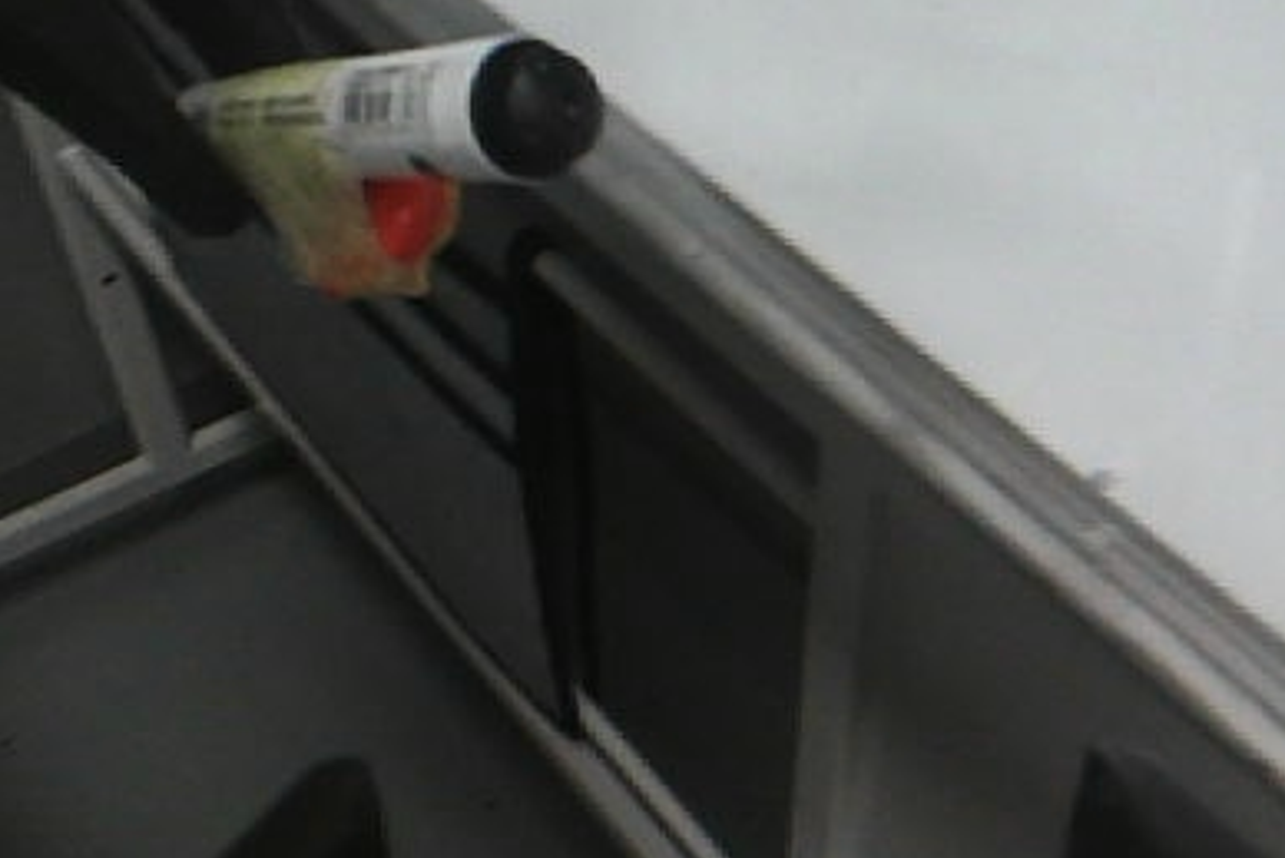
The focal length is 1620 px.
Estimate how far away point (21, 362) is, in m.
1.19
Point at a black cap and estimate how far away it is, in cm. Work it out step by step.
Position in the image: (538, 110)
Edge pixels: (486, 60), (582, 156)
Span in the image = sqrt((582 - 486)^2 + (156 - 60)^2) = 136 px
Real span ≈ 1.5 cm
Depth = focal length * real span / span in the image = 1620 * 1.5 / 136 = 17.9 cm
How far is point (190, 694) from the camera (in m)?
1.27
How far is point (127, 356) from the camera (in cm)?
121.7
